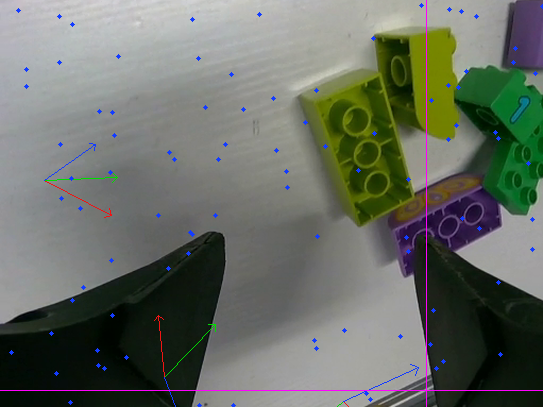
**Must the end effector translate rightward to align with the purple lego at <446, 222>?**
yep

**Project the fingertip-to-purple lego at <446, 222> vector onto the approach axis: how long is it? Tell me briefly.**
That'd be 0.048 m.

